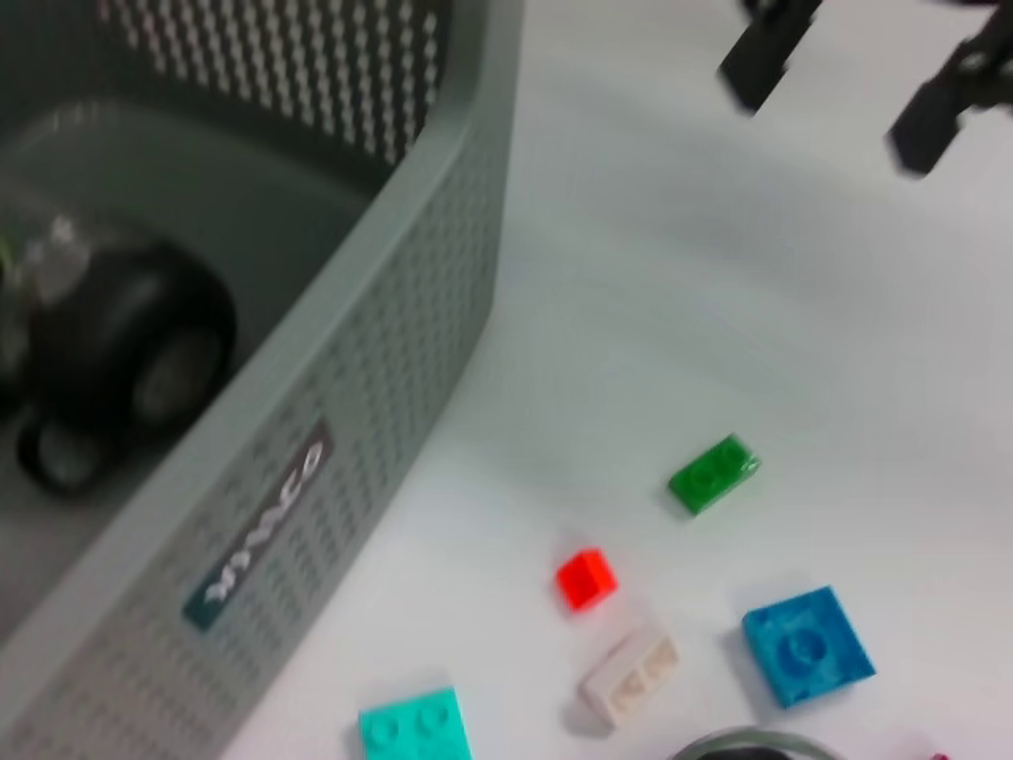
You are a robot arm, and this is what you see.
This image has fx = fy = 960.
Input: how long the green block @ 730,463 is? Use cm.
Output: 3.3
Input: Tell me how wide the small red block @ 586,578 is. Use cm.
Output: 1.8
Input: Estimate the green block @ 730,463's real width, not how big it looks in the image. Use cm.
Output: 1.6
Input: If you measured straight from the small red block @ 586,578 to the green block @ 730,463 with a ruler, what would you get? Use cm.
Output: 7.2
